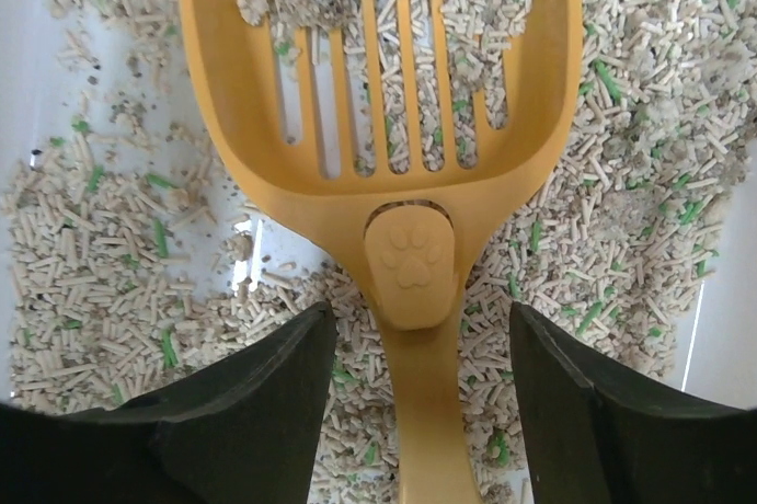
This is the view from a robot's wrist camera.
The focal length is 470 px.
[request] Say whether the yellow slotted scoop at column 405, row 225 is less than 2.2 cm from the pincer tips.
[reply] No
